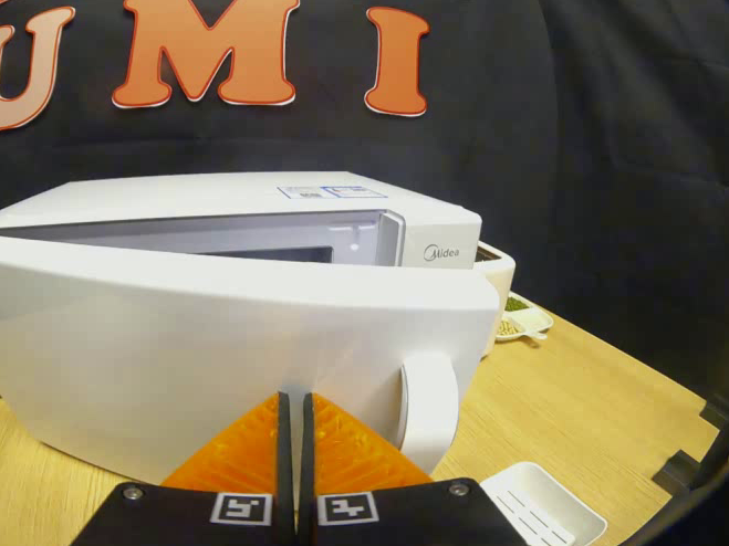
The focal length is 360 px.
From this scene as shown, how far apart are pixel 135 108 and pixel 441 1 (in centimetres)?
74.3

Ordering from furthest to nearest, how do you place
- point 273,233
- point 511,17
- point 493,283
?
1. point 511,17
2. point 493,283
3. point 273,233

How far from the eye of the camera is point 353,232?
0.25 m

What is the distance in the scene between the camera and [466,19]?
0.65m

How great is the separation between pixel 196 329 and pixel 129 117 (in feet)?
1.96

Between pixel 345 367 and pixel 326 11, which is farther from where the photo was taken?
pixel 326 11

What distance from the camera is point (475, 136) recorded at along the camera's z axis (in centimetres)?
78.3

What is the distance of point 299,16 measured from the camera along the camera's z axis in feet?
1.70

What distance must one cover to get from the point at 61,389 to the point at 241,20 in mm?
704

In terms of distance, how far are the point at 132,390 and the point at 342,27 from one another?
759 mm

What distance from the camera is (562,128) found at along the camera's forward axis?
839mm

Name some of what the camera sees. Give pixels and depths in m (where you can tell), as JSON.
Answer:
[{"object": "shallow white tray", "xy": [544, 511]}, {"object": "wooden counter", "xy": [603, 389]}, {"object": "small white dish", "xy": [526, 317], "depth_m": 0.563}, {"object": "white bowl", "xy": [497, 262], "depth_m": 0.405}]

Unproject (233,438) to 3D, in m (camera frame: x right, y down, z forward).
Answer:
(-0.042, 0.067, 0.108)

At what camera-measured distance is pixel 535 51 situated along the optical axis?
0.73 metres

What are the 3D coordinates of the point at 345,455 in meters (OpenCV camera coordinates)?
(-0.003, 0.068, 0.104)

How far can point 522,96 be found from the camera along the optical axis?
2.529 ft

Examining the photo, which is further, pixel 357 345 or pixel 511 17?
pixel 511 17

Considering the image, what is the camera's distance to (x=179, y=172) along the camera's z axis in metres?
0.57
